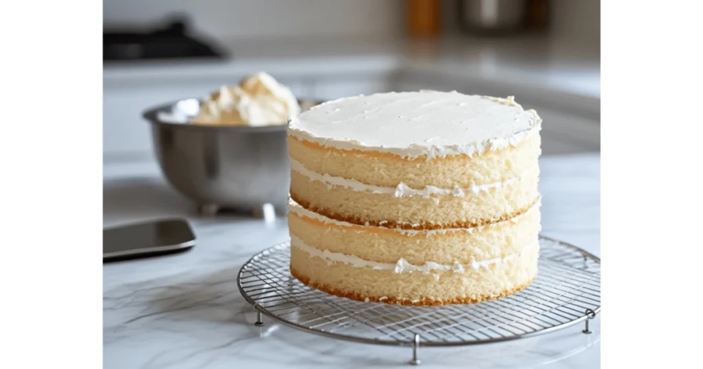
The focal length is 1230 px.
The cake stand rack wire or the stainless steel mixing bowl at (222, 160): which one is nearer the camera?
Looks like the cake stand rack wire.
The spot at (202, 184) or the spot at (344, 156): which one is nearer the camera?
Looks like the spot at (344, 156).
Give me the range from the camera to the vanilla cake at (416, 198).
37.8 in, roughly.
